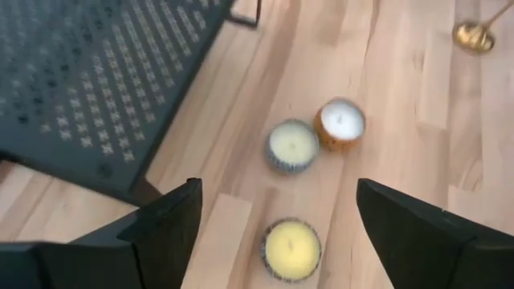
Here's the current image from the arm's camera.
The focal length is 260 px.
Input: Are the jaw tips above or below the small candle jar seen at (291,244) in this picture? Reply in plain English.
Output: In the picture, the jaw tips are above the small candle jar seen at (291,244).
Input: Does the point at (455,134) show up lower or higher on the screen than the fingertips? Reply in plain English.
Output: In the image, the point at (455,134) appears higher than the fingertips.
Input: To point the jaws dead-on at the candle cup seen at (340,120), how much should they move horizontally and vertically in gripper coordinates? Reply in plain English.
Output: To line the gripper up with the candle cup seen at (340,120) in its own frame, it should move 89mm right and 23mm down.
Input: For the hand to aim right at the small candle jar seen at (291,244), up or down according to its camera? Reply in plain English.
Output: Shift down, then it points at the small candle jar seen at (291,244).
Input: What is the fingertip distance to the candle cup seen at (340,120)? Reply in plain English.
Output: About 235mm from the candle cup seen at (340,120).
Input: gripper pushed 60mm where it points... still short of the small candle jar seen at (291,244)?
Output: Yep
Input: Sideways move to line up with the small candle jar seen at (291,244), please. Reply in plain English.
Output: I'd say 22mm right.
